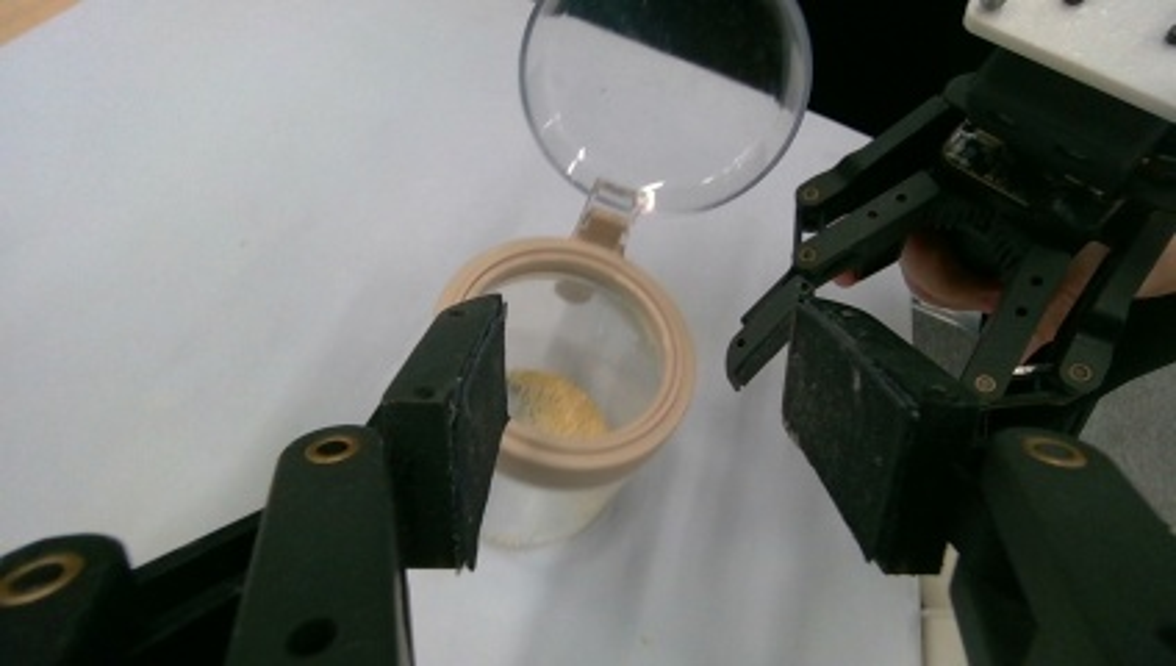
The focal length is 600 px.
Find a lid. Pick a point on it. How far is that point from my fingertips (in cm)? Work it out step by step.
Where the fingertips would meet: at (641, 344), depth ≈ 11.2 cm
Lid: at (664, 81), depth ≈ 17.6 cm
Forward = object depth - fingertip depth = 17.6 - 11.2 = 6.4 cm
Right of the fingertips ≈ 1.2 cm
Down from the fingertips ≈ -7.6 cm
Total distance = √(forward² + right² + down²) = √(6.4² + 1.2² + (-7.6)²) = 10.0 cm
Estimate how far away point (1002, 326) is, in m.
0.169
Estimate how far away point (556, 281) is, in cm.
20.4
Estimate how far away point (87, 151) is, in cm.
28.1
